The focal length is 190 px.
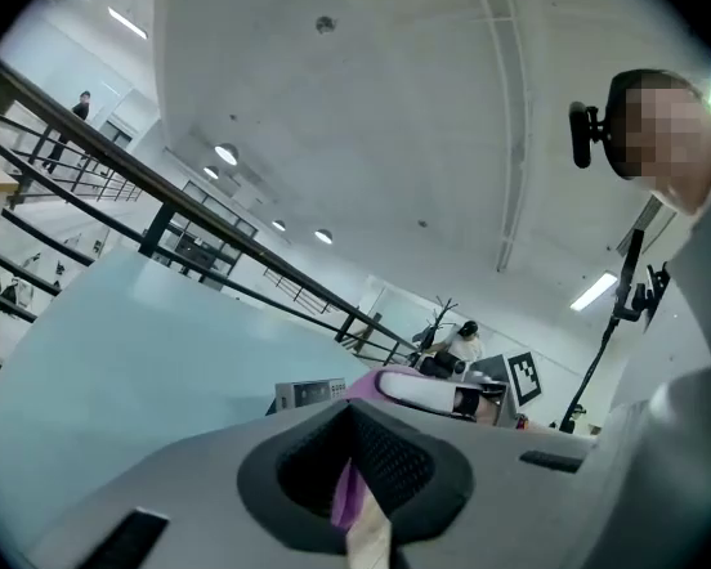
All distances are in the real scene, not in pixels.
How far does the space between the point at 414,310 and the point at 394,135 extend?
3.971 metres

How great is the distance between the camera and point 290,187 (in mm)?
4921

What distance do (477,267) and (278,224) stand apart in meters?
6.025

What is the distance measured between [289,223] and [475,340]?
6.530 m

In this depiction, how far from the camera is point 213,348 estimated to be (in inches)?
13.84

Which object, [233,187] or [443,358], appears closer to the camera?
[443,358]

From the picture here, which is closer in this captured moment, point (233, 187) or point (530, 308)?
point (530, 308)

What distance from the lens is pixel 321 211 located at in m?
5.327

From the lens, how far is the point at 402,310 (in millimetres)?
5159

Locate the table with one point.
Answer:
[161, 344]

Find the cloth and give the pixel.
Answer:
(371,384)

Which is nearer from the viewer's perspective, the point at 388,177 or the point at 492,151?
the point at 492,151

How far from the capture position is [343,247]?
18.543ft

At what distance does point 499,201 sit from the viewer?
2.421 metres

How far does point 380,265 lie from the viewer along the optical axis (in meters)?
4.938

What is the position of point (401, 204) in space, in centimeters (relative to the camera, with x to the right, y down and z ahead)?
(91.0, -161.9, 371.8)

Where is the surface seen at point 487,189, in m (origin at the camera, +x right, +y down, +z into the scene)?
(1.914, -1.406, 2.396)

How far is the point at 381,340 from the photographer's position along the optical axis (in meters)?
4.623

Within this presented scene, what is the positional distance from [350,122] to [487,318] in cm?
419.6
